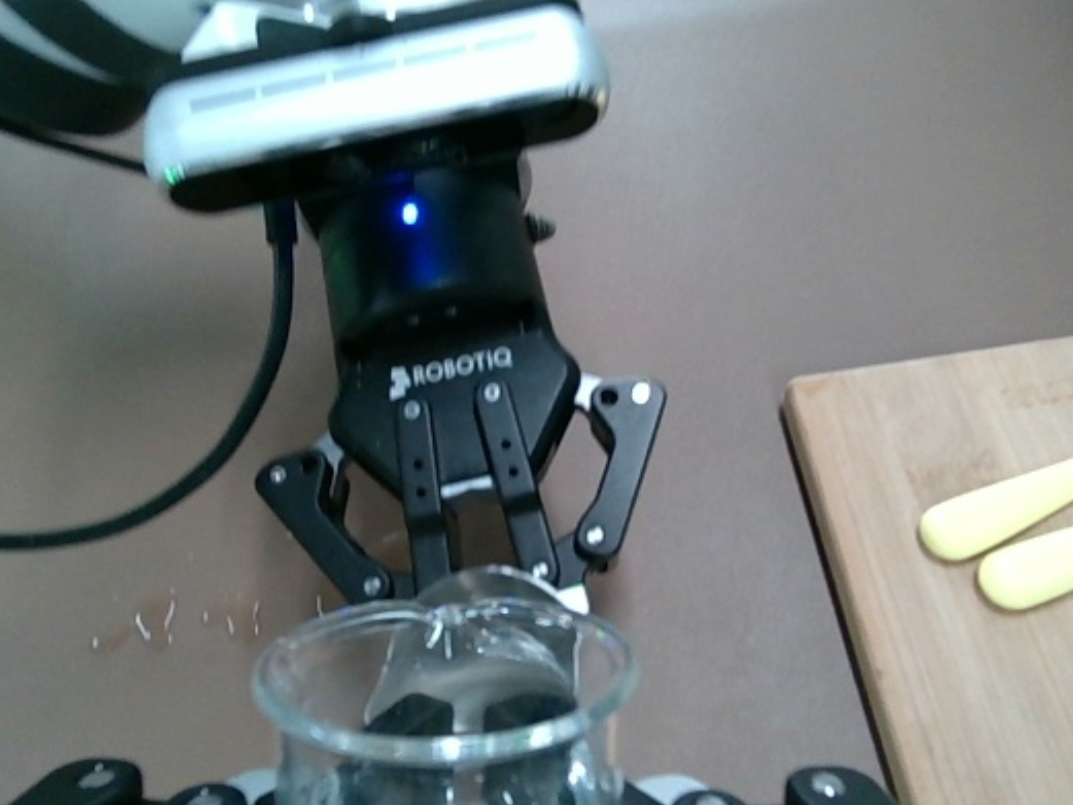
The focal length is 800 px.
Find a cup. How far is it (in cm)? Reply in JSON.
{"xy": [452, 783], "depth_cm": 10.3}
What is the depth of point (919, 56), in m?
0.462
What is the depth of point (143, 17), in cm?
21.3
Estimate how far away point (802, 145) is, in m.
0.439
